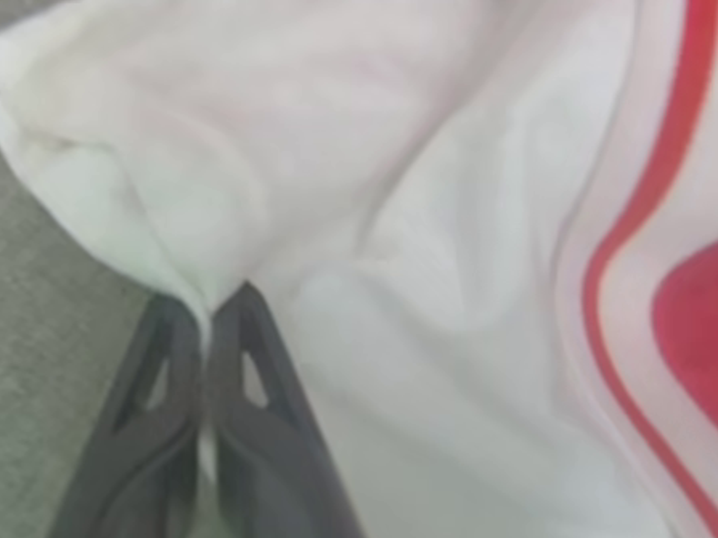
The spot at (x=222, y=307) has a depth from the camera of 10 cm.
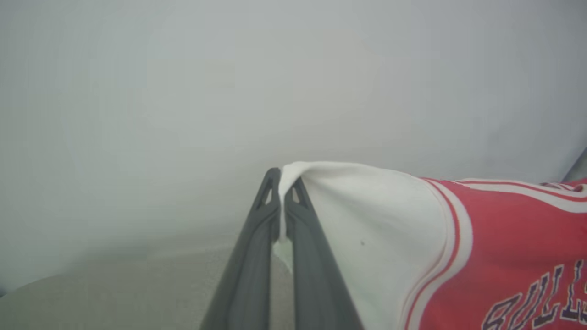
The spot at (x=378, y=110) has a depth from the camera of 49 cm.
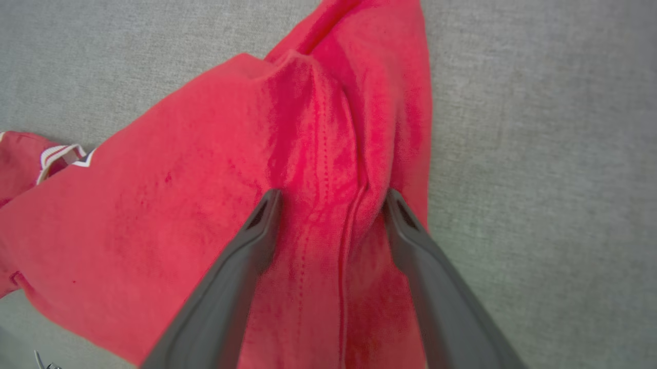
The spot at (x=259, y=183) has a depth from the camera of 11 cm.
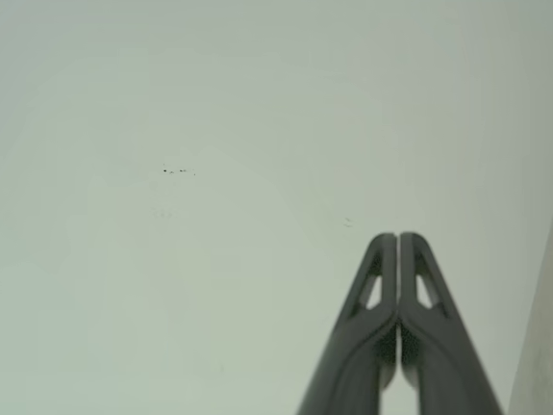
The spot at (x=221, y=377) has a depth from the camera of 100 cm.
